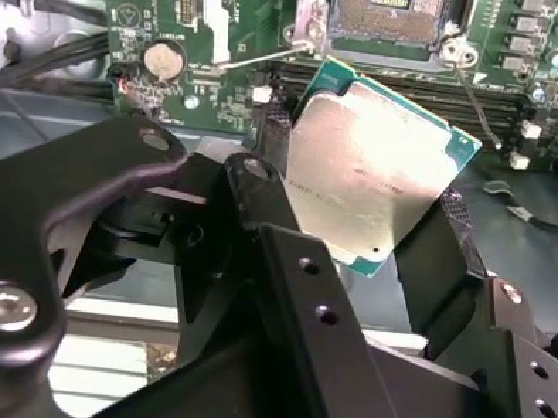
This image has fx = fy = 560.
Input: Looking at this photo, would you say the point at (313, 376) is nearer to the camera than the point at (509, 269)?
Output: Yep.
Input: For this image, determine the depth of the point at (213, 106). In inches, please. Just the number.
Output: 12.6
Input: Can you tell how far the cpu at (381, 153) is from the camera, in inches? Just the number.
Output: 5.5
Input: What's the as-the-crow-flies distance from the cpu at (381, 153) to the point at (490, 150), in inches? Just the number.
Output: 8.0
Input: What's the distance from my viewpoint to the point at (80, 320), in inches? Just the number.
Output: 8.3
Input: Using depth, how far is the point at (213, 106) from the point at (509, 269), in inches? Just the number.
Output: 7.1
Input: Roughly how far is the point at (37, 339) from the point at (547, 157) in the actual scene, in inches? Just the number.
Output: 12.6
